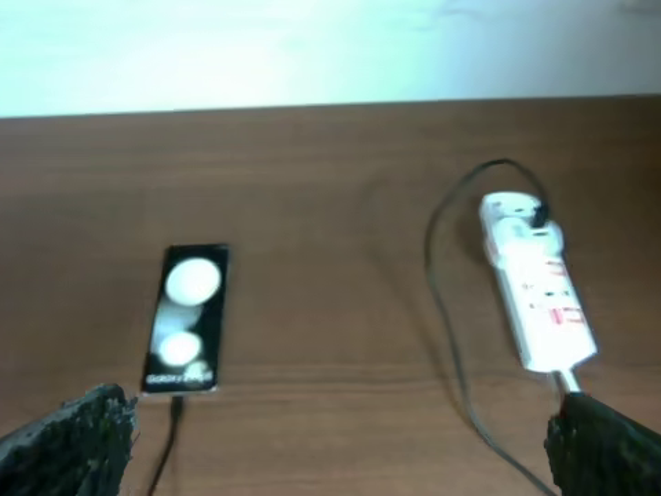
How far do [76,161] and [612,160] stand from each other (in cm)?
71.5

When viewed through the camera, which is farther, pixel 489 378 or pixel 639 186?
pixel 639 186

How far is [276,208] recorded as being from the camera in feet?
1.79

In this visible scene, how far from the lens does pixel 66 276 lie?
0.49 meters

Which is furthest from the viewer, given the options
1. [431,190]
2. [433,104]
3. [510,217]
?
[433,104]

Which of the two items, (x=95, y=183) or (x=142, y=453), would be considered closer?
(x=142, y=453)

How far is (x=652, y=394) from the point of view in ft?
1.35

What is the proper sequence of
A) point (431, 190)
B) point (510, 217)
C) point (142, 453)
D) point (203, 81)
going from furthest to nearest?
point (203, 81) → point (431, 190) → point (510, 217) → point (142, 453)

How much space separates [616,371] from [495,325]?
12.1cm

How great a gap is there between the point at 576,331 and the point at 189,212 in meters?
0.44

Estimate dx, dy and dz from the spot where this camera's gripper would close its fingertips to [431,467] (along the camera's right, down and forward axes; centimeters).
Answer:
(8.4, 15.4, 28.5)

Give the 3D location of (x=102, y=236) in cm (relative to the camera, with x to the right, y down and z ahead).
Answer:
(-26.3, -1.4, 52.3)

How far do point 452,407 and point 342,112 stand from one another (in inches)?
16.91

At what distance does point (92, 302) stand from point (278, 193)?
238 mm

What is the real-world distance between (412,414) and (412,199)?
25.9 centimetres

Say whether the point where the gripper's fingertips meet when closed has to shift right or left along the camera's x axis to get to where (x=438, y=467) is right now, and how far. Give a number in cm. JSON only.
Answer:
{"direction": "right", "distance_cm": 9.0}

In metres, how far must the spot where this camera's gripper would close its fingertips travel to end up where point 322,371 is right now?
0.34

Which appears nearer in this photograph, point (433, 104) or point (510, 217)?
point (510, 217)

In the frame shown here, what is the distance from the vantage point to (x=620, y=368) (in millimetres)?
426

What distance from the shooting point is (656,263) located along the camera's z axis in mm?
495

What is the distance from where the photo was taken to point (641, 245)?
1.672 feet

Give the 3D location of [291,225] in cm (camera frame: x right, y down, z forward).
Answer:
(-4.6, -2.7, 53.0)

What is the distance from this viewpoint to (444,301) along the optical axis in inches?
18.56

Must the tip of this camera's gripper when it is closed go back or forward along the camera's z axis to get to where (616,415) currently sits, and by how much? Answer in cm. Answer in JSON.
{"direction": "back", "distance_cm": 1.7}

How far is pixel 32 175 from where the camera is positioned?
0.58 meters

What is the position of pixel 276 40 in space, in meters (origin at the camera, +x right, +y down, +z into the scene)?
(-0.069, -0.265, 0.571)

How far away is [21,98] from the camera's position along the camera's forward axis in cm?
62.0
